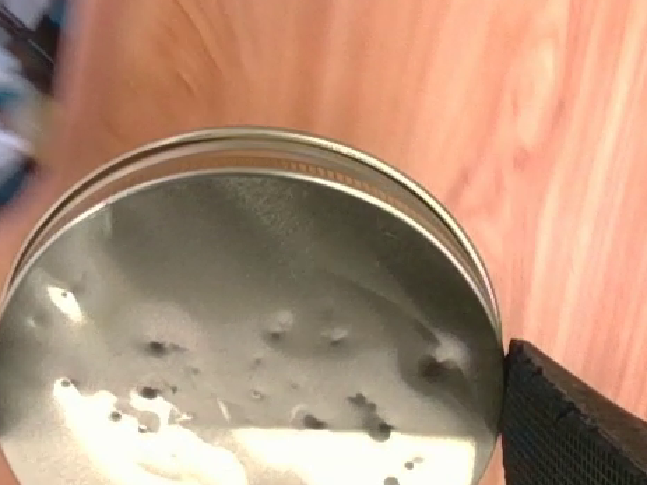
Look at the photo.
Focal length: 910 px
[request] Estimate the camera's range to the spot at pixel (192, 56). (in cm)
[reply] 21.7 cm
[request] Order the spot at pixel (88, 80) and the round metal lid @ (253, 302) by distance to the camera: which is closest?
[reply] the round metal lid @ (253, 302)
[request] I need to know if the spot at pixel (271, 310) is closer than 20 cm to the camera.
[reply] yes
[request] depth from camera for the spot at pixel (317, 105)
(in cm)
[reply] 22.1 cm
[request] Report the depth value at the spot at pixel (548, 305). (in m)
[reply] 0.235 m
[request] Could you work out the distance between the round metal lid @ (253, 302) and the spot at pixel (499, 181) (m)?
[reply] 0.113 m
